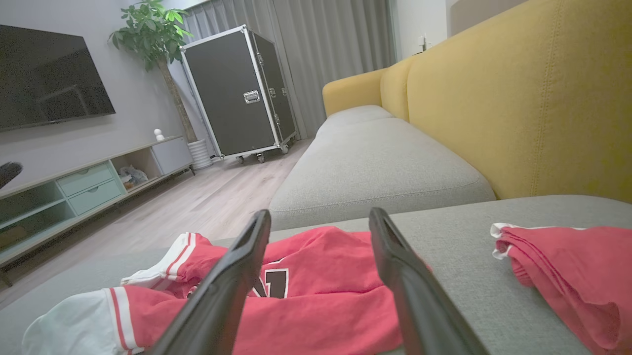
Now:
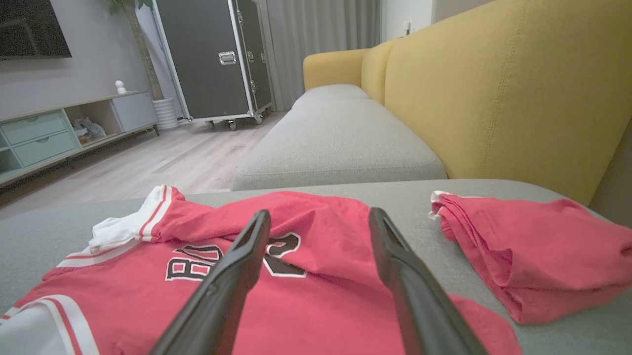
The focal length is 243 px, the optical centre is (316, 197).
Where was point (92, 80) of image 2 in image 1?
[134, 131]
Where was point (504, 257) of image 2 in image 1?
[605, 311]
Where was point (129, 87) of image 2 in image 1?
[166, 133]
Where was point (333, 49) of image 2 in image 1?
[350, 74]
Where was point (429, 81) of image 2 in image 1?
[457, 94]
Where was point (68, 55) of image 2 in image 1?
[112, 112]
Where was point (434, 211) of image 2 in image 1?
[500, 249]
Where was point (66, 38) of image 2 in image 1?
[109, 97]
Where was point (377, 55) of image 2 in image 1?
[396, 73]
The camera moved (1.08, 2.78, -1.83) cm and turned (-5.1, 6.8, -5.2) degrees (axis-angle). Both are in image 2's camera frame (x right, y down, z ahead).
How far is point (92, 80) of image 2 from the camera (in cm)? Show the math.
Same point in image 1: (134, 131)
Lens distortion: too large to triangulate
Depth ≈ 229.3 cm
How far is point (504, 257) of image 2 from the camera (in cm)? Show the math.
Same point in image 1: (605, 311)
Lens distortion: too large to triangulate
Depth ≈ 18.9 cm
